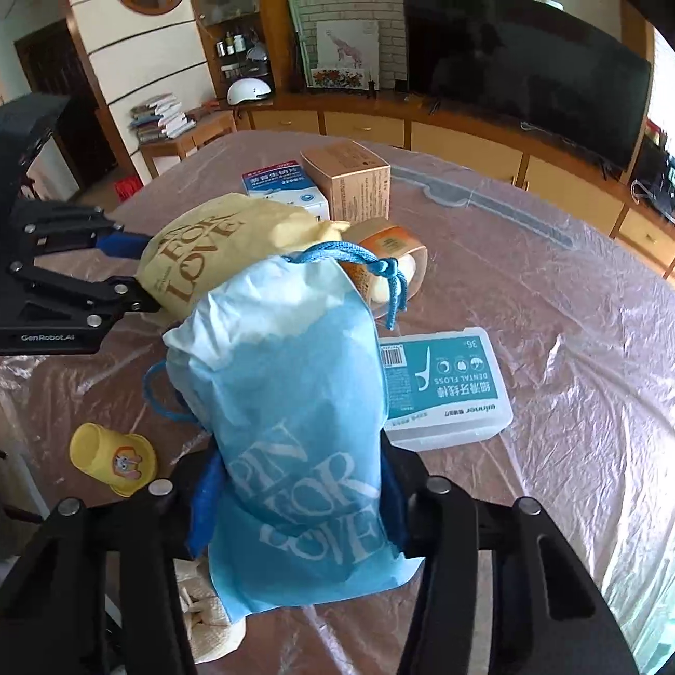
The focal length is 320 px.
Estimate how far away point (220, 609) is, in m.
0.111
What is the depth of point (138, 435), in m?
0.158
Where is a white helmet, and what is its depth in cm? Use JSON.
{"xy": [250, 91], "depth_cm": 142.8}
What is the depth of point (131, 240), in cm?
17.8
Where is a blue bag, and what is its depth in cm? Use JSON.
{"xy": [295, 416], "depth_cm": 8.7}
